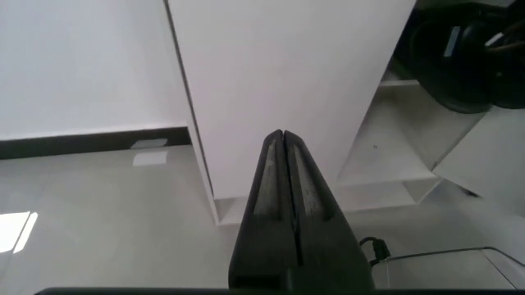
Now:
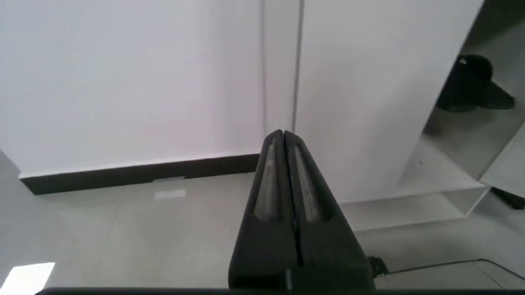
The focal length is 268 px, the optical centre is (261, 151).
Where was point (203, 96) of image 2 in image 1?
[131, 63]
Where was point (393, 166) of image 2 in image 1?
[330, 155]
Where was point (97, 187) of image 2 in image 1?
[29, 159]
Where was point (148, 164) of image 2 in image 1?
[84, 136]
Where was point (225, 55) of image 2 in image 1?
[148, 14]
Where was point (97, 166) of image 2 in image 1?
[26, 137]
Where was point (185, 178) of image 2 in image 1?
[126, 152]
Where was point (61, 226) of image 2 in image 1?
out of view
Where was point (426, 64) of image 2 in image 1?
[353, 40]
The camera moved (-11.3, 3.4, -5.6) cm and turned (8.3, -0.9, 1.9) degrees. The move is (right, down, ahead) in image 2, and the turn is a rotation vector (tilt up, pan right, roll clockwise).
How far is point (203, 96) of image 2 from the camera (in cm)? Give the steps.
Same point in image 1: (131, 63)
Lens distortion: small
With the camera's turn undone = (131, 63) rotated by (-8.3, 0.9, -1.9) degrees = (138, 109)
Shift in x = 138 − 203 = -65 px
Pixels from centre = 138 − 261 = -123 px
Depth = (focal length × move right − pixels from centre × move ahead) / shift = (268 × (-11.3) − (-123) × (-5.6)) / (-65) = (-3028.4 − 688.8) / (-65) = -3717.2 / (-65) = 57.2 cm
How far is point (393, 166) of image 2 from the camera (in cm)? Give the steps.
Same point in image 1: (330, 155)
Lens distortion: small
With the camera's turn undone = (330, 155) rotated by (-8.3, 0.9, -1.9) degrees = (336, 192)
Shift in x = 336 − 393 = -57 px
Pixels from centre = 336 − 261 = 75 px
Depth = (focal length × move right − pixels from centre × move ahead) / shift = (268 × (-11.3) − 75 × (-5.6)) / (-57) = (-3028.4 − (-420)) / (-57) = -2608.4 / (-57) = 45.8 cm
